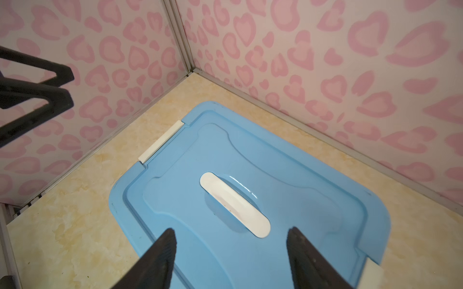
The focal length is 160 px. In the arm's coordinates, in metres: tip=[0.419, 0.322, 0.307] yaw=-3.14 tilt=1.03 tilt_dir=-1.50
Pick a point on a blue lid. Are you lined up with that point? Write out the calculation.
Blue lid: at (304, 196)
Where the gripper would land if lowered vertically: (239, 245)
Error right in the picture ≈ 0.088 m
Error up in the picture ≈ 0.053 m
Picture right, in the arm's axes = (cos(yaw), sin(yaw)) = (cos(-3.14), sin(-3.14)) = (-1.000, -0.002)
Picture up, in the arm's axes = (-sin(yaw), cos(yaw)) = (0.002, -1.000)
Move = error right × picture right + error up × picture up = 0.088 × (-1.000, -0.002) + 0.053 × (0.002, -1.000) = (-0.088, -0.053) m
New position = tip + move = (0.419, 0.322) + (-0.088, -0.053) = (0.331, 0.269) m
Length of the move = √((-0.088)² + (-0.053)²) = 0.103 m
Lined up (within 0.02 m)? 0.103 ≥ 0.02, so no
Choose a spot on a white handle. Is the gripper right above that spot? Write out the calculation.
White handle: at (248, 215)
Where the gripper would land if lowered vertically: (239, 245)
Error right in the picture ≈ 0.013 m
Error up in the picture ≈ 0.032 m
Picture right, in the arm's axes = (cos(yaw), sin(yaw)) = (cos(-3.14), sin(-3.14)) = (-1.000, -0.002)
Picture up, in the arm's axes = (-sin(yaw), cos(yaw)) = (0.002, -1.000)
Move = error right × picture right + error up × picture up = 0.013 × (-1.000, -0.002) + 0.032 × (0.002, -1.000) = (-0.013, -0.032) m
New position = tip + move = (0.419, 0.322) + (-0.013, -0.032) = (0.406, 0.290) m
Length of the move = √((-0.013)² + (-0.032)²) = 0.035 m
Lined up (within 0.02 m)? 0.035 ≥ 0.02, so no
